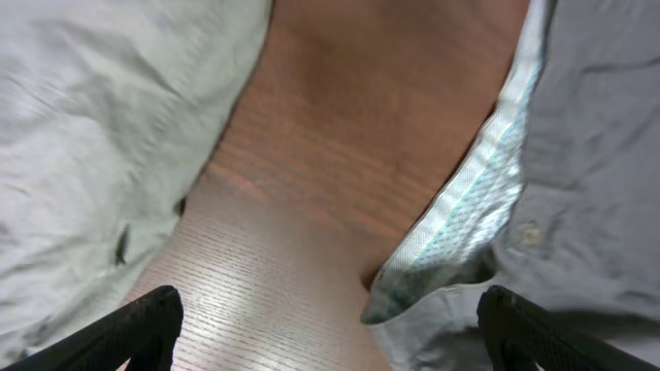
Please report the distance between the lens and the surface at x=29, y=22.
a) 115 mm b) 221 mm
b
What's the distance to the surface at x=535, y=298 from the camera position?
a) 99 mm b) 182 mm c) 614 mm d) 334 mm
d
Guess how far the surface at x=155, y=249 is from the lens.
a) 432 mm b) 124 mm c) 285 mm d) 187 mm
c
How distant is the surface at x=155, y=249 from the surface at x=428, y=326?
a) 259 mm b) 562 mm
a
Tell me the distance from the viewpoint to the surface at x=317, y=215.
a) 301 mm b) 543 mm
a
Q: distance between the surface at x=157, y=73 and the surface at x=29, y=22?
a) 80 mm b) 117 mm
a
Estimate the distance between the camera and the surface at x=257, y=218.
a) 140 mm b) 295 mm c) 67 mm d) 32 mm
b
